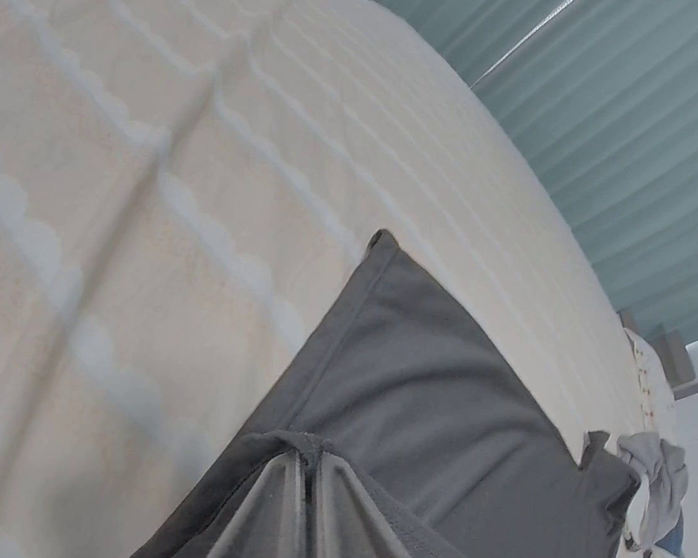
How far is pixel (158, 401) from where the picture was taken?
4.3 in
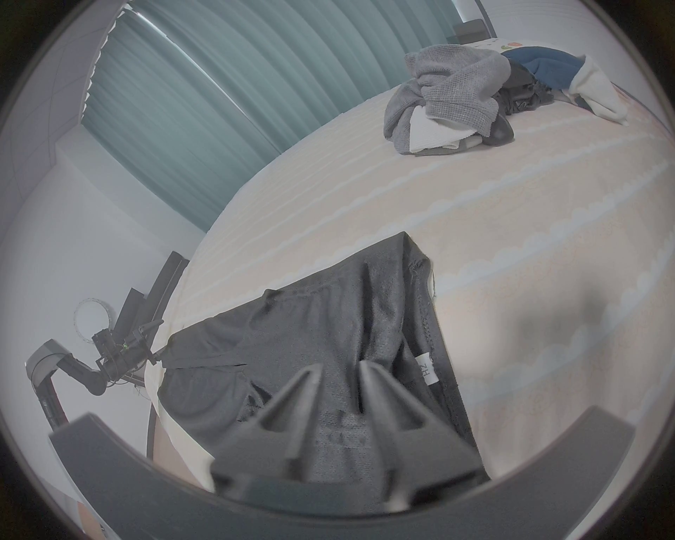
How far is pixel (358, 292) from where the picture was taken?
5.5 in
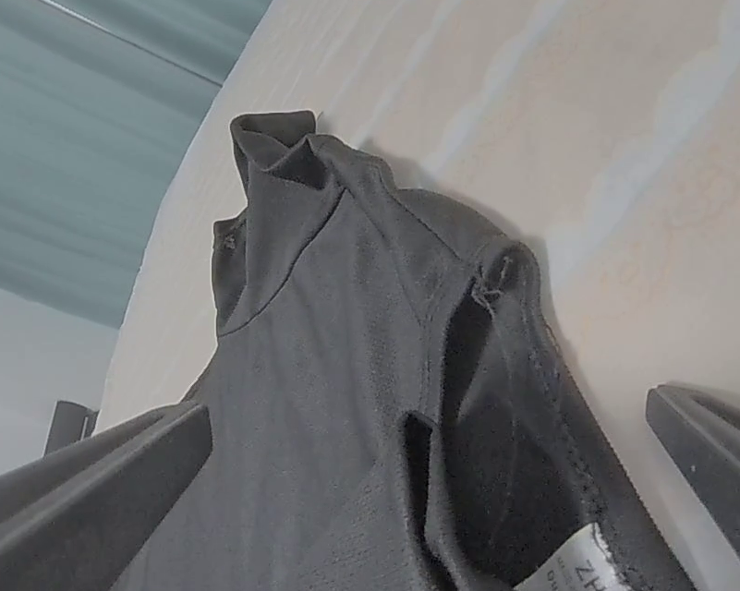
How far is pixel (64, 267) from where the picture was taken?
83.4 in
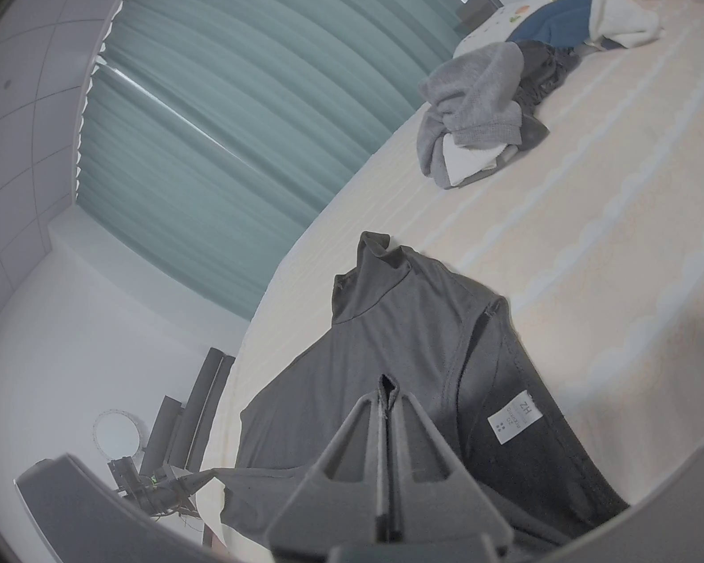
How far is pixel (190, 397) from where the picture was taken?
68.7 in
